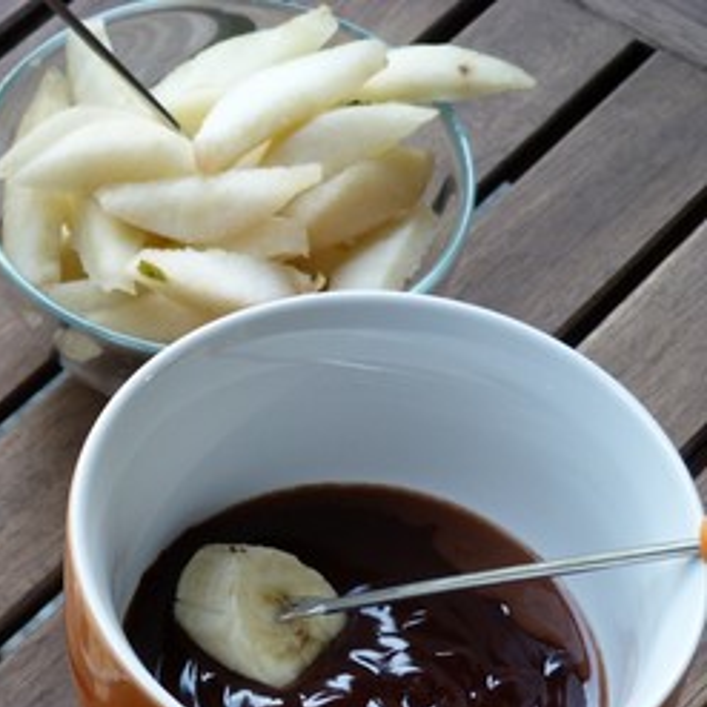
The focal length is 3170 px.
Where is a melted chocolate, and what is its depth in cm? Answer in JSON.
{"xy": [390, 651], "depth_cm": 63.3}
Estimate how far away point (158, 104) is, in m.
0.779
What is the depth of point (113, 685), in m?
0.597
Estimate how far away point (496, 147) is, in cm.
83.8
